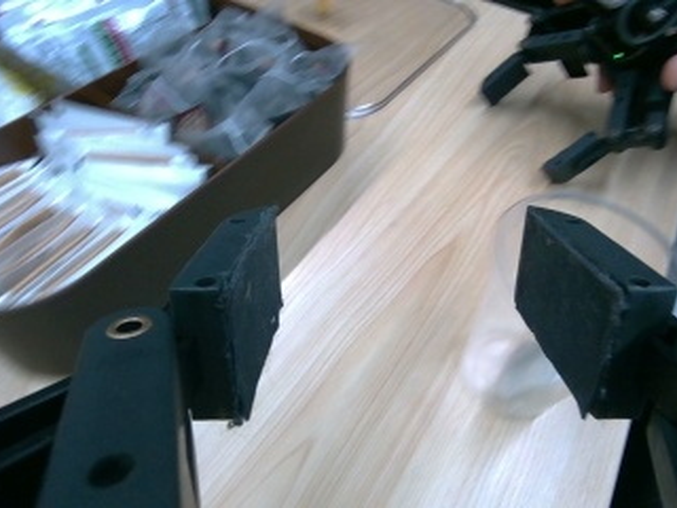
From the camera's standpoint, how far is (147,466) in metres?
0.05

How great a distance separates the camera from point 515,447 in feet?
0.68

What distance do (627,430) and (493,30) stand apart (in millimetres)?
394

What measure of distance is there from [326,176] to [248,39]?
0.331 feet

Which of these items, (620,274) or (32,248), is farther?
(32,248)

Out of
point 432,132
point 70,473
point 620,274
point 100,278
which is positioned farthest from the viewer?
point 432,132

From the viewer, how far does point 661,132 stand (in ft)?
0.92

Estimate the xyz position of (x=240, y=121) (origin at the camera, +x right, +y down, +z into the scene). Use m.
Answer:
(-0.054, -0.073, 0.256)

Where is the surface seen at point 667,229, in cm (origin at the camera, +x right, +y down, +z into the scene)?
(22.3, -1.7, 29.5)

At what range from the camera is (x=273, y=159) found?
254mm

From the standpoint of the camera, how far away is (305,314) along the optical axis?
0.815 ft

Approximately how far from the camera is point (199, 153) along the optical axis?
0.803ft

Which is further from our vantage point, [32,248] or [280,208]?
[280,208]

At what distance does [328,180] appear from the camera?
12.25 inches

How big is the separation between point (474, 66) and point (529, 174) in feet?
0.47

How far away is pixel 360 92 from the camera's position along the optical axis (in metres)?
0.38

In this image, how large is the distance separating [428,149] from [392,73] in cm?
10.2
